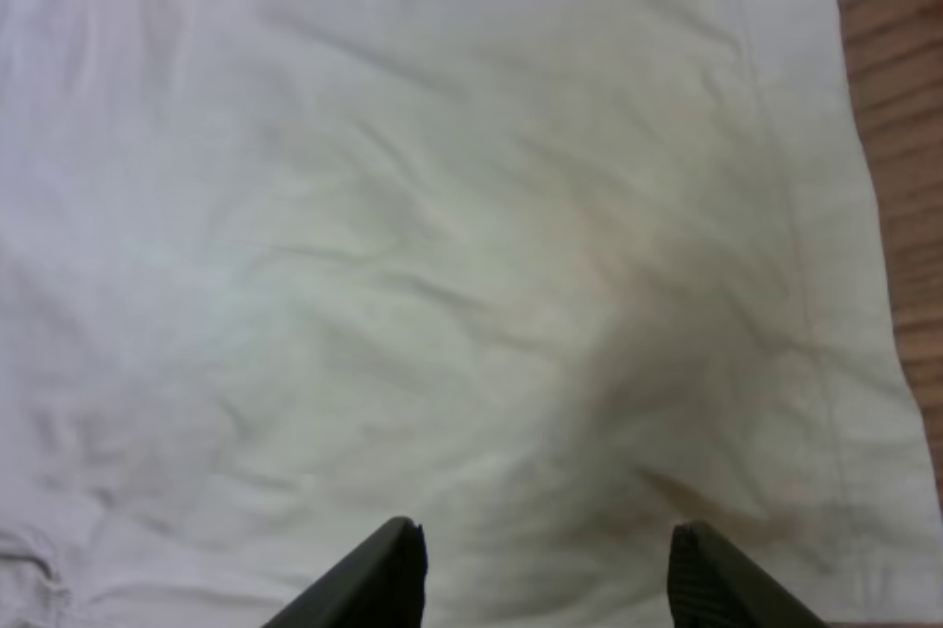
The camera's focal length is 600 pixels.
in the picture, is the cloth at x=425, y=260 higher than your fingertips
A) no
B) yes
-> B) yes
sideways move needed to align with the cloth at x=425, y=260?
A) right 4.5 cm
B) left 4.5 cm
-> B) left 4.5 cm
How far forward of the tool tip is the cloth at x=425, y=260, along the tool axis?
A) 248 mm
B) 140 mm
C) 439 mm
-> B) 140 mm
